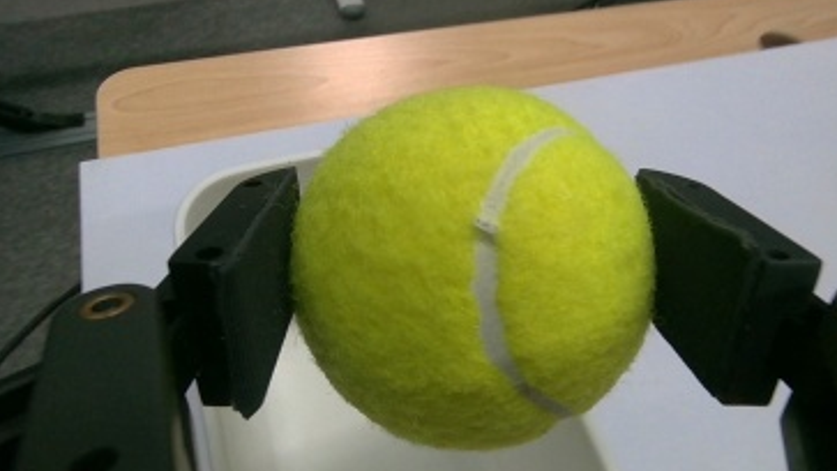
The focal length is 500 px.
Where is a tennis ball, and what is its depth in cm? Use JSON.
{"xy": [471, 255], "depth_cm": 7.7}
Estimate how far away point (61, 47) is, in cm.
129.0
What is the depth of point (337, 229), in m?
0.09
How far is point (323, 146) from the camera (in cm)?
30.2
